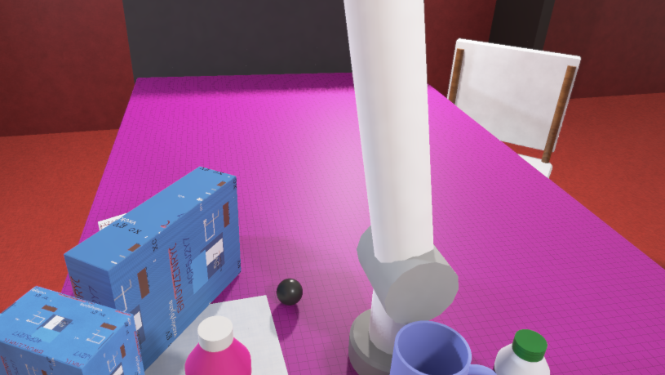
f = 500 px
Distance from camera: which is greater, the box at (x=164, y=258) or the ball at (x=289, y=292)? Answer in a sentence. Seen from the camera, of the box at (x=164, y=258) and the ball at (x=289, y=292) the further one is the ball.
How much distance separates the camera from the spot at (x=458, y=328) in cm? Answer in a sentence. The depth of the spot at (x=458, y=328) is 64.9 centimeters.
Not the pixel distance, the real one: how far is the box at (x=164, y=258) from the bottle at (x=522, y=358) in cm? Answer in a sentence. Between the box at (x=164, y=258) and the bottle at (x=522, y=358), the distance is 38.1 centimeters.
